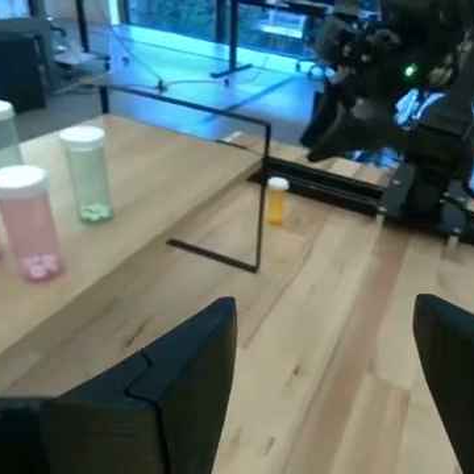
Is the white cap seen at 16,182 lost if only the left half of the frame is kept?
no
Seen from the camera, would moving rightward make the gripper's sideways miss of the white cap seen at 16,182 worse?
yes
